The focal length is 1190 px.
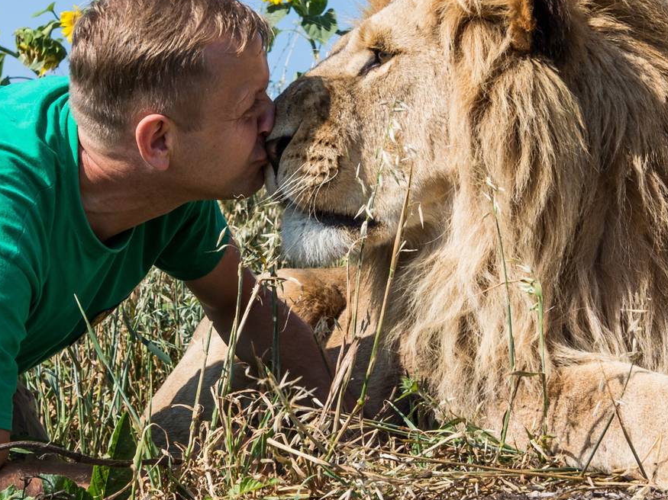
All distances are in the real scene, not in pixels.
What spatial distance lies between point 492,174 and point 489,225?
5.8 inches

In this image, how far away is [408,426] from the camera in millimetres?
2963

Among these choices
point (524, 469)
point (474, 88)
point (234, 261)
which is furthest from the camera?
point (234, 261)

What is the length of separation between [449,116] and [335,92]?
13.1 inches

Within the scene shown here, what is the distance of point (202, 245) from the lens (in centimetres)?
381

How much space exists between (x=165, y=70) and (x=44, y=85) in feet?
1.76

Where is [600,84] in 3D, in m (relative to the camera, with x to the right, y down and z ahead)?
(0.71, -0.44, 3.24)

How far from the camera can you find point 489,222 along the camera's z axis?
10.6 ft

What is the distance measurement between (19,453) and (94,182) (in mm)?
775

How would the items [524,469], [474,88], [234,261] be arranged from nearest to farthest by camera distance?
[524,469]
[474,88]
[234,261]

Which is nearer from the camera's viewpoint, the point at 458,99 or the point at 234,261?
the point at 458,99

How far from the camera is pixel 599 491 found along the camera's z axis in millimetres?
2637

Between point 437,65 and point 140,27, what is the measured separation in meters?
0.82

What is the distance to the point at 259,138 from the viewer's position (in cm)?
337

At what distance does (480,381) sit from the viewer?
3275mm

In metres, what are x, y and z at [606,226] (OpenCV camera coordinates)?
(0.74, -0.06, 3.29)

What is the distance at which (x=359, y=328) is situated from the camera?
12.0 ft

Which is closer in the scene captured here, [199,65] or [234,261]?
[199,65]

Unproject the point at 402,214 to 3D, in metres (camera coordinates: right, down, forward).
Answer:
(0.17, -0.09, 2.90)

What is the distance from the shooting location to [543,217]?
127 inches

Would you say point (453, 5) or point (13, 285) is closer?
point (13, 285)

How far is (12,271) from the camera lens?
2.75m

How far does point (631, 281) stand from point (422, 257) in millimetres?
573
